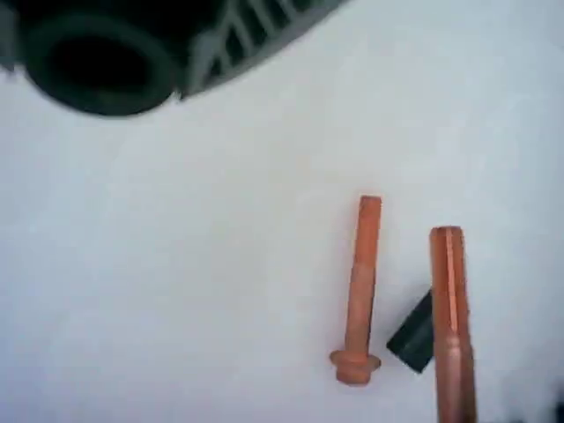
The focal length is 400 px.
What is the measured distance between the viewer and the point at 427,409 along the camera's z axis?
0.913 feet

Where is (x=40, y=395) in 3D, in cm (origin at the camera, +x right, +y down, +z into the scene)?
(-19.0, 15.3, 32.3)

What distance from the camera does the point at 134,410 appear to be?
1.013 feet

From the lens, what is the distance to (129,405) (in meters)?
0.310

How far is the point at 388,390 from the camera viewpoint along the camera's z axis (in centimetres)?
28.6

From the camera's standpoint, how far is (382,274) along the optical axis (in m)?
0.306

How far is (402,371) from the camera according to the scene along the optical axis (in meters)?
0.287

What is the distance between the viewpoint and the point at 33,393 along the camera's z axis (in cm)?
32.4

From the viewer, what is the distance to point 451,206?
31.0 centimetres
